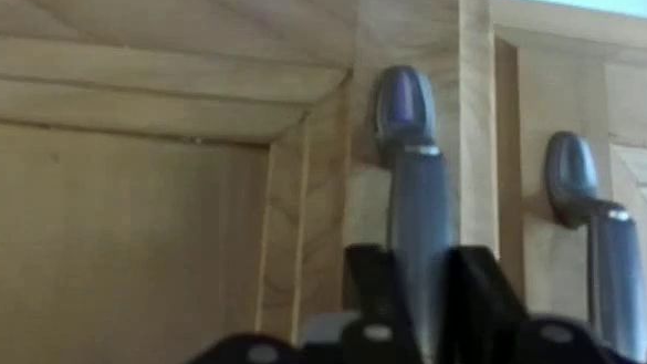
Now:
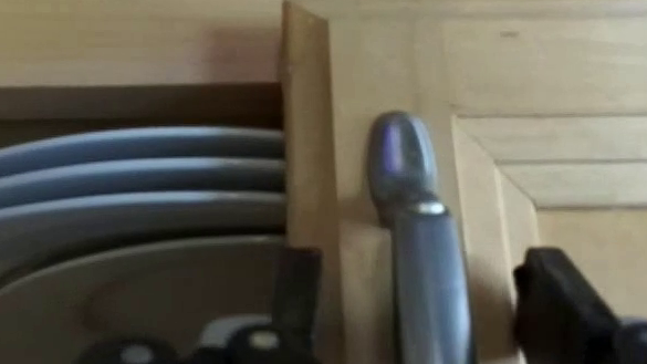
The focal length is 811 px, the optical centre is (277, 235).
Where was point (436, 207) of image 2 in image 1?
[622, 215]
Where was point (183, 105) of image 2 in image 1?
hidden
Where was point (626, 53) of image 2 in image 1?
out of view
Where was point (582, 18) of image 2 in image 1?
out of view
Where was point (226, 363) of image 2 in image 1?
on the gripper
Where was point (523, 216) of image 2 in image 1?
out of view
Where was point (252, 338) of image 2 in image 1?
on the gripper
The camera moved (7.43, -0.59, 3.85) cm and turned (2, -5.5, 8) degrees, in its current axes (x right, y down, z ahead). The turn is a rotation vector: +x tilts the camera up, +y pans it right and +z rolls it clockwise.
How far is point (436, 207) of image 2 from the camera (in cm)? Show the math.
Match in image 1: (622, 215)
Lens distortion: small
With the camera's turn undone = (622, 215) rotated by (-2, 5.5, -8) degrees = (713, 187)
Parallax in x = 713 - 436 = 277 px
Pixels from centre = 713 - 277 = 436 px
Depth = (focal length * move right - pixels from centre * move ahead) / parallax = (811 * 7.43 - 436 * 3.85) / 277 = (6025.73 - 1678.6) / 277 = 4347.13 / 277 = 15.7 cm
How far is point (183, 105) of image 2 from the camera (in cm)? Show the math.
Match in image 1: hidden, so can't triangulate
Depth by eye: about 22.2 cm
